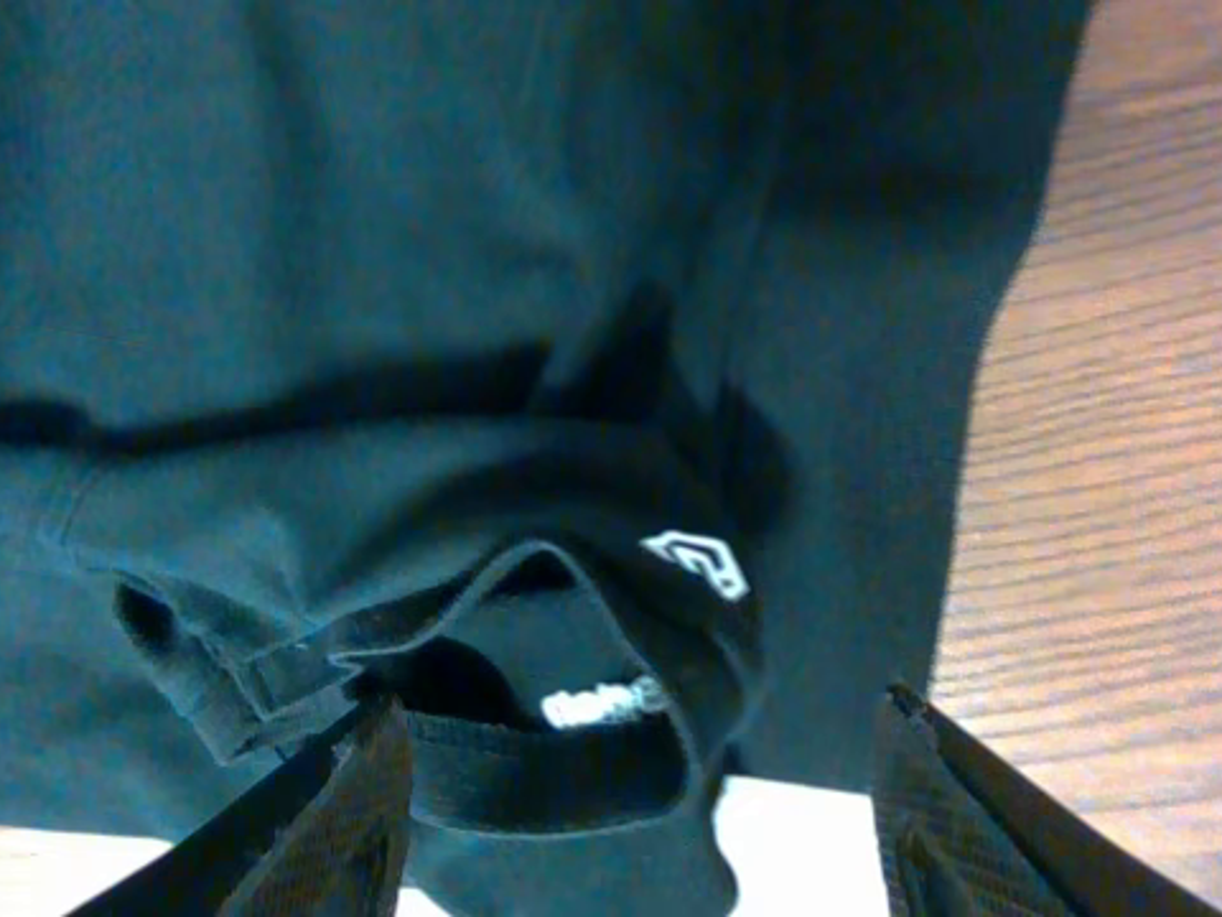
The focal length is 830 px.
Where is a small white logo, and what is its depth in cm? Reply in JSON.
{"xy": [696, 551], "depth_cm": 15.1}
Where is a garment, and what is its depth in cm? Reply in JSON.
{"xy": [311, 271], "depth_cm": 18.0}
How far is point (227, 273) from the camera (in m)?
0.182
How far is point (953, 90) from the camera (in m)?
0.165
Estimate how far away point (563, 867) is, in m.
0.188
